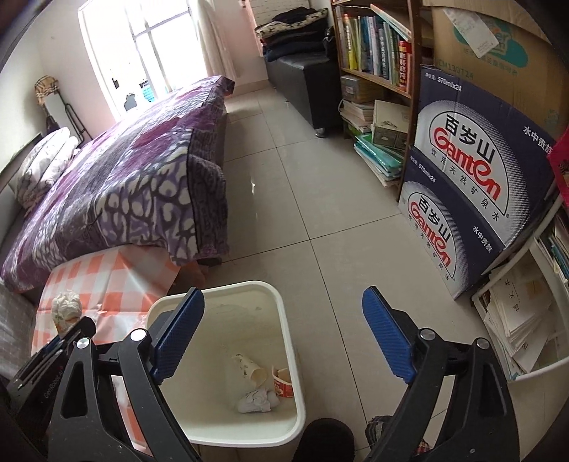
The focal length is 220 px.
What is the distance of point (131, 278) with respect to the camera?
1.163ft

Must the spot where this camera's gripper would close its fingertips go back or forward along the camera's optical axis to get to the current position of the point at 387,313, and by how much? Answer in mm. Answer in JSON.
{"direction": "back", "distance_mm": 47}

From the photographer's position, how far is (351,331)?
0.467 m

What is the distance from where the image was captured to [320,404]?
368 millimetres

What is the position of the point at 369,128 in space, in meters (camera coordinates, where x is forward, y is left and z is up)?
(0.724, -0.323, 0.397)

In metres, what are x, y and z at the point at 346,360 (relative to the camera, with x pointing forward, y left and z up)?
(0.426, -0.140, -0.292)

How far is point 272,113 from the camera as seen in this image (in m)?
1.364

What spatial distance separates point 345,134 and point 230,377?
41.90 inches

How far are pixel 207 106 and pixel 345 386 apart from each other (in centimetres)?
95.5

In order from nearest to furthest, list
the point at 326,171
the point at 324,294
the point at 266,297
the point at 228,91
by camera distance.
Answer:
the point at 266,297 → the point at 324,294 → the point at 326,171 → the point at 228,91

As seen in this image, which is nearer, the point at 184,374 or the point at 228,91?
the point at 184,374

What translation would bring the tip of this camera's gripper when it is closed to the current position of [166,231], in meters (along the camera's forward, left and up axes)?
(0.276, 0.244, 0.039)

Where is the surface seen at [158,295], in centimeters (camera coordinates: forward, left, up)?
(35.4, 24.0, -12.0)

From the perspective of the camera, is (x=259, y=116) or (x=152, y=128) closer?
(x=152, y=128)

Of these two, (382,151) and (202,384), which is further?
(382,151)

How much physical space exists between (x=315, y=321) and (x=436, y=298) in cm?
32.9

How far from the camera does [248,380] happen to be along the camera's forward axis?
0.409 m

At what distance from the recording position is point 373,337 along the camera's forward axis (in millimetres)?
444

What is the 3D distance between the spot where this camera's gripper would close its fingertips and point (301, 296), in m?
0.439

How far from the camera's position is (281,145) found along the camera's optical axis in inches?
40.97

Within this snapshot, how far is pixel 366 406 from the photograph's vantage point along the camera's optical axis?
0.344 meters

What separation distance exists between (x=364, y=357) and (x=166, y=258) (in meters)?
0.528

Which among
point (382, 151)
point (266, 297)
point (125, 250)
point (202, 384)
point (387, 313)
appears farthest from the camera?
point (382, 151)

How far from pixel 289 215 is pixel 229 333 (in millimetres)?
429

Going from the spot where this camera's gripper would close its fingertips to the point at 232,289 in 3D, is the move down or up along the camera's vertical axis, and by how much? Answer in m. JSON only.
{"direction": "down", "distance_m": 0.044}

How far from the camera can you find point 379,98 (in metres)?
0.717

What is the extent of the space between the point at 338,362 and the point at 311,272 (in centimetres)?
25.0
